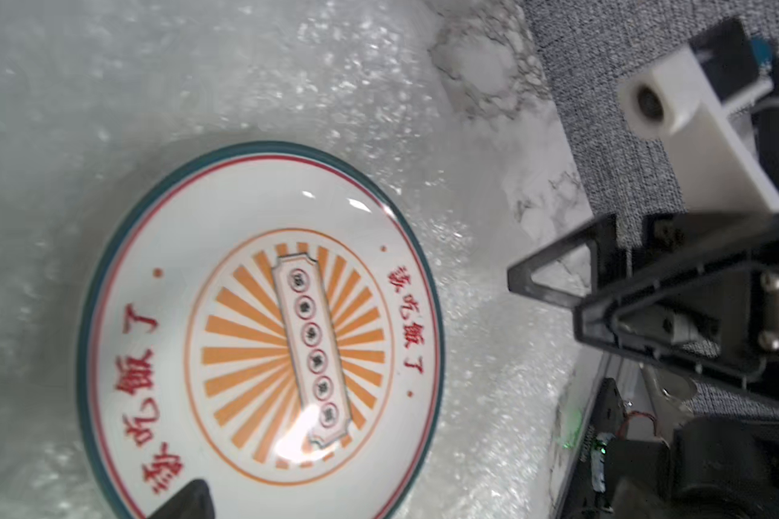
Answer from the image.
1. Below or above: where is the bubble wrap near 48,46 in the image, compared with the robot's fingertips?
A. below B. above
B
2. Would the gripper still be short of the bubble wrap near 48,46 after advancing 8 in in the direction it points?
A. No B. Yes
A
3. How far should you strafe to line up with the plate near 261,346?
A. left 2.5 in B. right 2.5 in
A
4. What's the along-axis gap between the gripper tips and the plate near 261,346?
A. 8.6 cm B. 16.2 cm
A
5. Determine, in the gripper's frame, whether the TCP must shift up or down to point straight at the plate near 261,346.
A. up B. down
B
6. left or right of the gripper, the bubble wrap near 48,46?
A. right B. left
B
